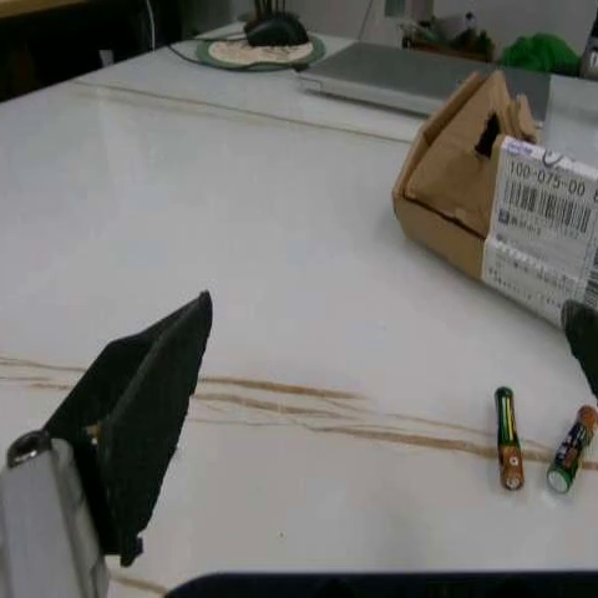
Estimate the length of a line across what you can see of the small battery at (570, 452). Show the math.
True span ≈ 4.1 cm
Edges: (554, 489), (591, 407)
Apparent span = √((591 − 554)² + (489 − 407)²) = 90 px
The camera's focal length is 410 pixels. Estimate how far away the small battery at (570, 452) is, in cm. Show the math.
Distance = focal length × true span / apparent span = 410 × 4.1 / 90 = 18.7 cm
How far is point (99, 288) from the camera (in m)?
0.276
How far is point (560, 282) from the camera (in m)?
0.232
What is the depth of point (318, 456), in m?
0.198
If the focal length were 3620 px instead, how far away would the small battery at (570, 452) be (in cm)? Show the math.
Distance = focal length × true span / apparent span = 3620 × 4.1 / 90 = 164.9 cm
